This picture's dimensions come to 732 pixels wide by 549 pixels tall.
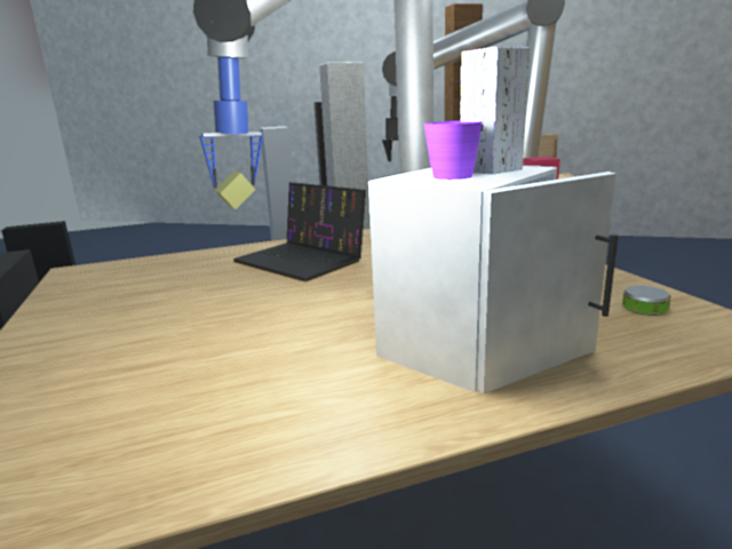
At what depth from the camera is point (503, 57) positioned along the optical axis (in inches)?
29.81

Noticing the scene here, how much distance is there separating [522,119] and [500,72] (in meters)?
0.089

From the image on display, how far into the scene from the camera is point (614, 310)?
3.371 feet

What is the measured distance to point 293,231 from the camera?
1578 millimetres

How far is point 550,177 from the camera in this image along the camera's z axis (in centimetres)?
85.3

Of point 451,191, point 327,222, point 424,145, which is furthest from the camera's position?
point 327,222

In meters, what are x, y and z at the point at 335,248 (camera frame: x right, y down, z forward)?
(-0.088, -0.075, 1.466)

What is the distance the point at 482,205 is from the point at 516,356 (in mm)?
247

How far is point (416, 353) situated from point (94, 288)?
0.917 m

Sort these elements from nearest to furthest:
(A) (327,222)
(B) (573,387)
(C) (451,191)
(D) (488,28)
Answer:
(C) (451,191) < (B) (573,387) < (D) (488,28) < (A) (327,222)

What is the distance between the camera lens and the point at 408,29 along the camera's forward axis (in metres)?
0.970

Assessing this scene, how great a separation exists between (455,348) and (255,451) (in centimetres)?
32.2

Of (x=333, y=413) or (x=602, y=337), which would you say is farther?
(x=602, y=337)

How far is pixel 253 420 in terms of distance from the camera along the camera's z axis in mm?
722

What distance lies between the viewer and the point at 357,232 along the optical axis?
1.406 meters

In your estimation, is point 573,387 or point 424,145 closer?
point 573,387

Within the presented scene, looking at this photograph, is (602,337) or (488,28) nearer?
(602,337)

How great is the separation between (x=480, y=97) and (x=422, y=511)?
1.105 m

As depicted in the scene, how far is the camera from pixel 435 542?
1.292 m

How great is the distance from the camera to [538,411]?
2.338 feet

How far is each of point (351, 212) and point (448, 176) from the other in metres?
0.666

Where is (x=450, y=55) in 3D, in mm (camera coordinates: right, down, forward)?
(224, -583, 1346)

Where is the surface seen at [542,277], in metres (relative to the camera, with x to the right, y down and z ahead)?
(0.262, 0.004, 0.751)
